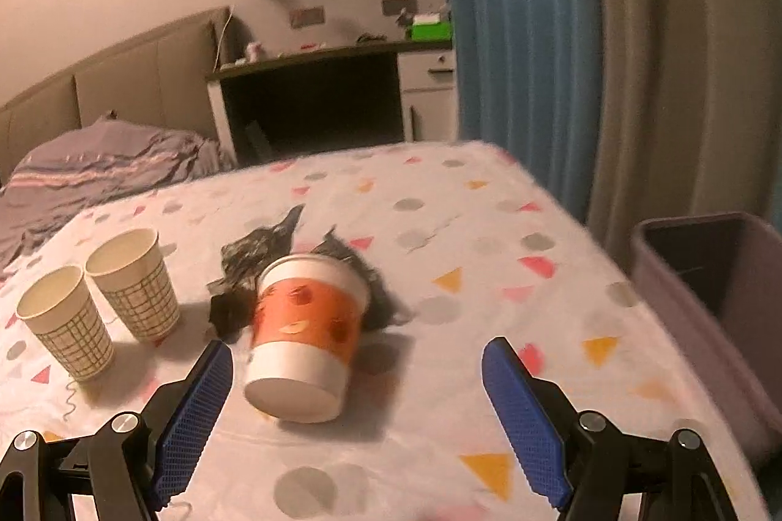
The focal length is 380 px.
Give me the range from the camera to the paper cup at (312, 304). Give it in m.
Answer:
Looks like 0.203m.
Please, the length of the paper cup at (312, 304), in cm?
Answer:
I'd guess 9.9cm.
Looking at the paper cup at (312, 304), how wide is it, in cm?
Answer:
Close to 5.8cm.
